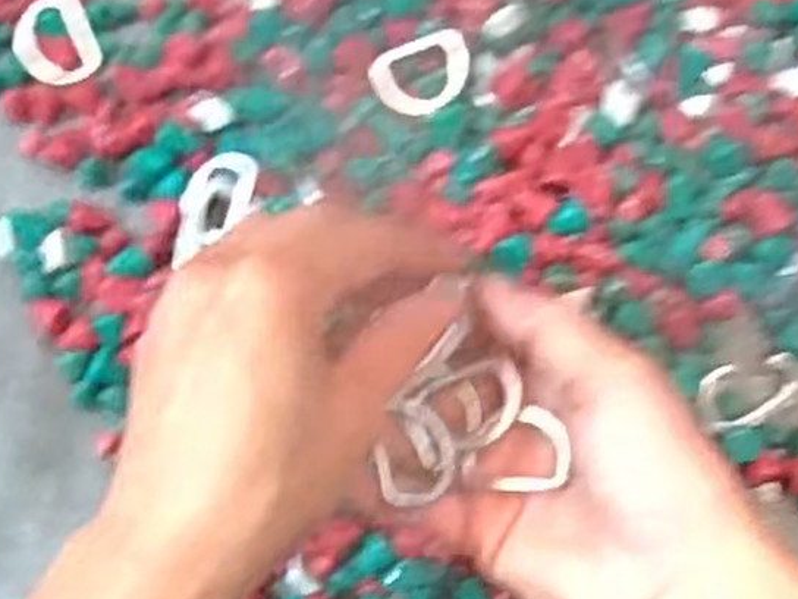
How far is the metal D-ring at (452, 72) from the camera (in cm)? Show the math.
Opposite edges: (374, 94), (470, 54)
Actual size ≈ 3.9 cm
Size in the image = √((470 − 374)² + (94 − 54)²) = 104 px
Focal length ≈ 1130 px
Distance = focal length × actual size / size in the image = 1130 × 3.9 / 104 = 42.4 cm
